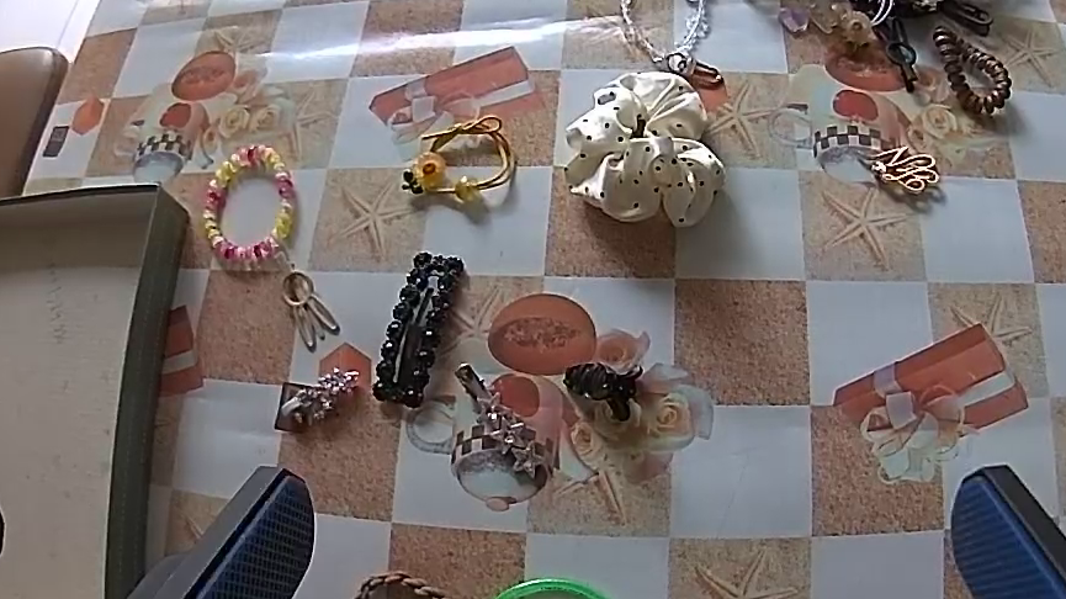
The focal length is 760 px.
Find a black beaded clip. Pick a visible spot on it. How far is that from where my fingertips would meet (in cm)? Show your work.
Where the fingertips would meet: at (636, 469), depth ≈ 12.9 cm
Black beaded clip: at (434, 277), depth ≈ 38.0 cm
Forward = object depth - fingertip depth = 38.0 - 12.9 = 25.1 cm
Right of the fingertips ≈ -10.1 cm
Down from the fingertips ≈ -2.7 cm
Straight-line distance = √(forward² + right² + down²) = √(25.1² + (-10.1)² + (-2.7)²) = 27.2 cm
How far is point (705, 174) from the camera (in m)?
0.37
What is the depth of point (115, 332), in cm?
37.1
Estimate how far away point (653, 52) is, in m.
0.43
